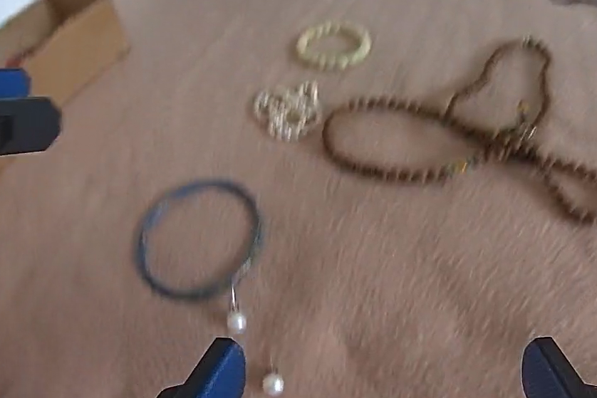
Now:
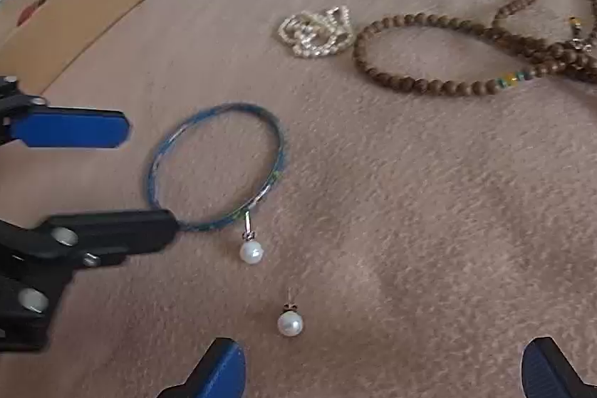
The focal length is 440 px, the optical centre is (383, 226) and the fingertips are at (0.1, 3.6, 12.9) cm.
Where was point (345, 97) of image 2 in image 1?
[315, 180]
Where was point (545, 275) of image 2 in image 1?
[485, 342]
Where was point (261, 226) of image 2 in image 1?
[244, 298]
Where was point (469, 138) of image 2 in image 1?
[423, 221]
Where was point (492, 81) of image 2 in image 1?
[446, 166]
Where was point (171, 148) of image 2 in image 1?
[158, 219]
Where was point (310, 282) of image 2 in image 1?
[288, 347]
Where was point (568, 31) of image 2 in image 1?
[516, 116]
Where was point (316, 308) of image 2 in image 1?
[294, 370]
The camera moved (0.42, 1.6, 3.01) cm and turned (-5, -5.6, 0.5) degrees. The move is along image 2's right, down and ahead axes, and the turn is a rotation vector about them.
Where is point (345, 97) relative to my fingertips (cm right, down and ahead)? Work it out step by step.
Match in image 1: (315, 180)
Lens distortion: too large to triangulate
Depth by eye ≈ 20.1 cm
Right of the camera ≈ -1.8 cm
Down from the camera ≈ -6.1 cm
Offset = (right, down, depth) - fingertips = (-1.8, -6.1, 20.1) - (0.1, 3.6, 12.9) = (-1.9, -9.7, 7.2) cm
Between the fingers? no
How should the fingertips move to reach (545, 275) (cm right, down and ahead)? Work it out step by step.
Match in image 1: (485, 342)
Lens distortion: too large to triangulate
Depth by eye ≈ 14.7 cm
Right of the camera ≈ 5.7 cm
Down from the camera ≈ 1.7 cm
Offset = (right, down, depth) - fingertips = (5.7, 1.7, 14.7) - (0.1, 3.6, 12.9) = (5.6, -1.9, 1.8) cm
Between the fingers? no
